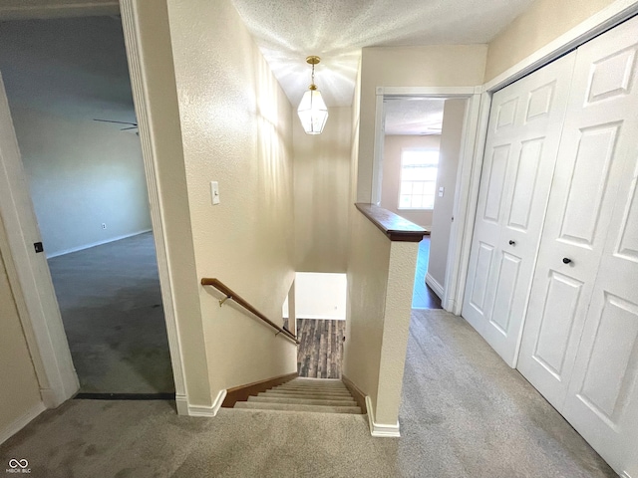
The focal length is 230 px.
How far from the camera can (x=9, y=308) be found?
1230mm

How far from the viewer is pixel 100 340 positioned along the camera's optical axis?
2064 millimetres

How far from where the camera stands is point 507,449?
3.89 ft

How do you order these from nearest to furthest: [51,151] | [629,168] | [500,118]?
[629,168] < [500,118] < [51,151]

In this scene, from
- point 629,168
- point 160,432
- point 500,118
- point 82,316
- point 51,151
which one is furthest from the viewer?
point 51,151

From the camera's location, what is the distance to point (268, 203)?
2.55 m

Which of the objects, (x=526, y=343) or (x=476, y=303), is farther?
(x=476, y=303)

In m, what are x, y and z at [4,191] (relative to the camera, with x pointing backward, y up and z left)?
(-1.14, 0.23, 1.53)

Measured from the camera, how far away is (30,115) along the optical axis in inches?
158

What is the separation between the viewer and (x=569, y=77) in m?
1.32

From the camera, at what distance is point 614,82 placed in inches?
43.8

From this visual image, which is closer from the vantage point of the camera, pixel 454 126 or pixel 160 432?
pixel 160 432

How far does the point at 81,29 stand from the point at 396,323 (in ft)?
9.97

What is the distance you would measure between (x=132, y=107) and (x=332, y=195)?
392 cm

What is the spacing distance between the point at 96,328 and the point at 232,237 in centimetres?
186

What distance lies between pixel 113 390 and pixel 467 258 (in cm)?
294

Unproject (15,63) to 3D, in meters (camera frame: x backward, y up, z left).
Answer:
(-2.36, 1.77, 3.05)

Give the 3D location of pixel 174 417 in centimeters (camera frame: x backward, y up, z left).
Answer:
(-134, -102, 82)

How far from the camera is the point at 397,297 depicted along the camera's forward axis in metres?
1.05

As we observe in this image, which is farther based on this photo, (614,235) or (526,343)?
(526,343)

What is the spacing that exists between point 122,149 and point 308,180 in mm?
5040

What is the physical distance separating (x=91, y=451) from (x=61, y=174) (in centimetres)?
559

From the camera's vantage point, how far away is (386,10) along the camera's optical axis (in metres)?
1.53
